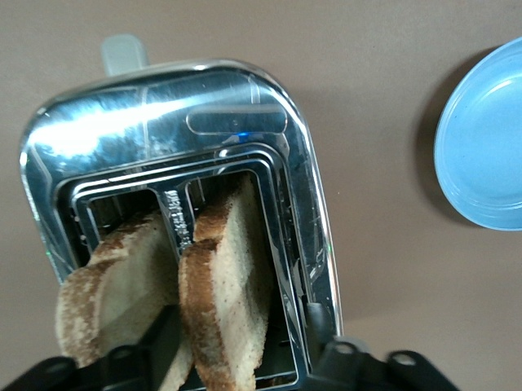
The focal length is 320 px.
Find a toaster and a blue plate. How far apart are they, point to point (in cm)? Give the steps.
Toaster: at (157, 136), depth ≈ 15.0 cm
Blue plate: at (479, 130), depth ≈ 32.5 cm
Gap in the image plane ≈ 27.7 cm
Depth gap = 32.5 − 15.0 = 17.5 cm
Distance = √(gap in the image plane² + depth gap²) = √(27.7² + 17.5²) = 32.8 cm
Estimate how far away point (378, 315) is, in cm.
39.7
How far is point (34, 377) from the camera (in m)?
0.099
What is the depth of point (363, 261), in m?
0.374
